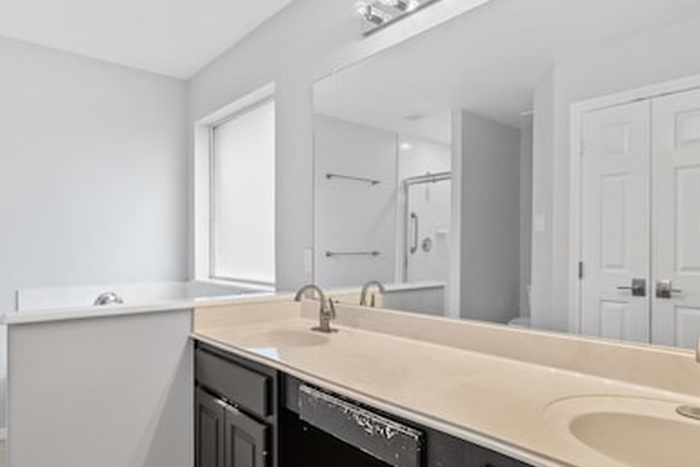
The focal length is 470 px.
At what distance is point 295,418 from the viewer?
4.98ft

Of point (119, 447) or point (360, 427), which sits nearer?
point (360, 427)

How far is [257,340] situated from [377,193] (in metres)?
0.78

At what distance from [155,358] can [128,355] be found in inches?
4.1

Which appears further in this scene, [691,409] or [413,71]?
[413,71]

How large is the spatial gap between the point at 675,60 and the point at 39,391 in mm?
2209

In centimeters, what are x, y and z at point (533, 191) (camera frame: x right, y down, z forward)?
(56, -13, 138)

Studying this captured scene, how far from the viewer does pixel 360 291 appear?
6.79 ft

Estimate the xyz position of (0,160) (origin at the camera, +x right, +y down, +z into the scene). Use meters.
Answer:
(-2.09, -0.44, 3.04)

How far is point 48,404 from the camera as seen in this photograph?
174 centimetres

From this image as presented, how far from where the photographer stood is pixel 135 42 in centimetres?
307

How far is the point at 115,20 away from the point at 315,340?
222cm

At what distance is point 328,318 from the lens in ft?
6.52

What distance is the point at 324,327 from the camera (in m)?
1.97

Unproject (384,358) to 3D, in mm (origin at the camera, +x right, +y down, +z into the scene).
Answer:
(117, 400, 1476)

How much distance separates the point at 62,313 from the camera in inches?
69.1

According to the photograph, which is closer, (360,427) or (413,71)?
(360,427)

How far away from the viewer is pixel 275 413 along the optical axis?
1.50m

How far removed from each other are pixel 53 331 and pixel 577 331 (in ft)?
5.75

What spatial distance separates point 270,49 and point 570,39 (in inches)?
73.2

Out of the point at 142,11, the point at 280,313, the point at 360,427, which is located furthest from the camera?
the point at 142,11

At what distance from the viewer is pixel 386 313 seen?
188cm

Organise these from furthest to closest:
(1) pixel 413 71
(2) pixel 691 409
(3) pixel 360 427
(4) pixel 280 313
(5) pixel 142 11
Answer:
(5) pixel 142 11
(4) pixel 280 313
(1) pixel 413 71
(3) pixel 360 427
(2) pixel 691 409
